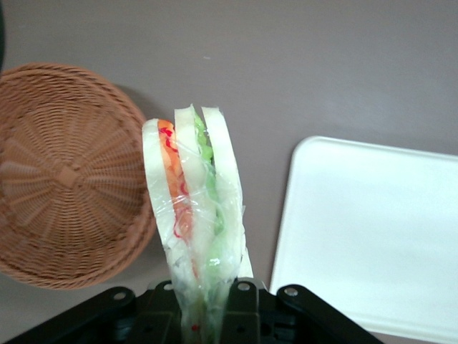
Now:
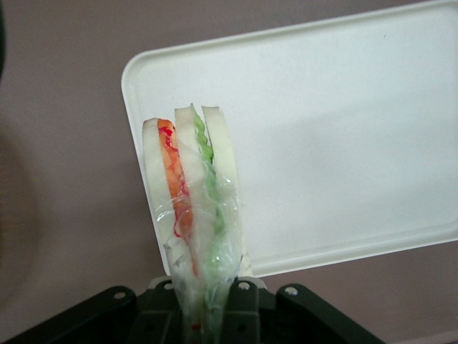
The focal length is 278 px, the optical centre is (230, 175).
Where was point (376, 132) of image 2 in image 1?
out of view
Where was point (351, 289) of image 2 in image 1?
out of view
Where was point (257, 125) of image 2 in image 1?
[379, 210]
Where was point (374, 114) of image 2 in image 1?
out of view
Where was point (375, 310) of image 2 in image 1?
out of view
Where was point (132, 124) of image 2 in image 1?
[290, 179]
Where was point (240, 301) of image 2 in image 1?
on the gripper
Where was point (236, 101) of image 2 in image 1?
[371, 188]
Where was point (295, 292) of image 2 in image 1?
on the gripper
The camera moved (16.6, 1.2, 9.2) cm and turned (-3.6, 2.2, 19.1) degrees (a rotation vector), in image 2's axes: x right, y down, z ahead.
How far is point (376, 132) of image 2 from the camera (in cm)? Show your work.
Same point in image 1: out of view, so can't triangulate
Depth by eye ≈ 31.2 cm
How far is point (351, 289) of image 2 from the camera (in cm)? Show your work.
Same point in image 1: out of view, so can't triangulate
Depth by eye ≈ 34.6 cm
